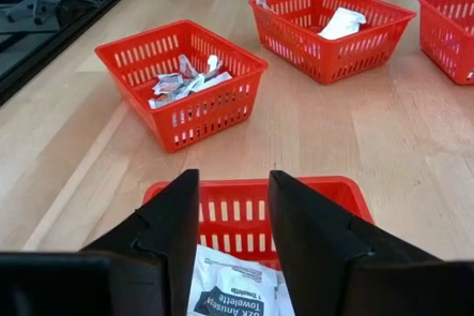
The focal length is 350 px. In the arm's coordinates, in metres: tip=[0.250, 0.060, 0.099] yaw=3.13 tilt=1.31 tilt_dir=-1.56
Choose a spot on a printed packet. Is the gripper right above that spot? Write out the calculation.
Printed packet: pixel (231, 292)
Going straight down, the gripper lands: below the image
Gap right in the image ≈ -0.002 m
Gap up in the image ≈ 0.017 m
Image right, in the arm's axes = (cos(yaw), sin(yaw)) = (cos(3.13), sin(3.13)) = (-1.000, 0.012)
Image up, in the arm's axes = (-sin(yaw), cos(yaw)) = (-0.012, -1.000)
Move = gap right · image right + gap up · image up = -0.002 · (-1.000, 0.012) + 0.017 · (-0.012, -1.000) = (0.002, -0.017) m
Goal = tip + move = (0.250, 0.060) + (0.002, -0.017) = (0.252, 0.043) m
Length of the move = √(0.002² + (-0.017)²) = 0.017 m
Lined up (within 0.02 m)? 0.017 < 0.02, so yes
